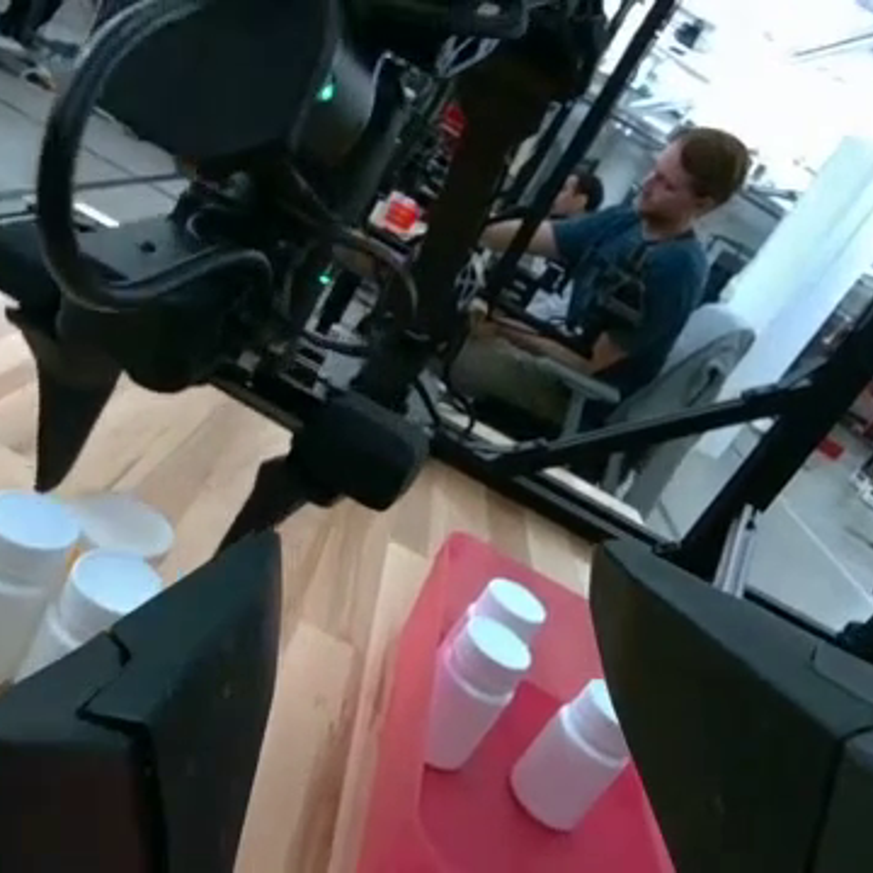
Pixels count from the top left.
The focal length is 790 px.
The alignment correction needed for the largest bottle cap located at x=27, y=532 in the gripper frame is 13.9 cm left and 7.4 cm down.
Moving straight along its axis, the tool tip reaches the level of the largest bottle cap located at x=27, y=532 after 16.2 cm.
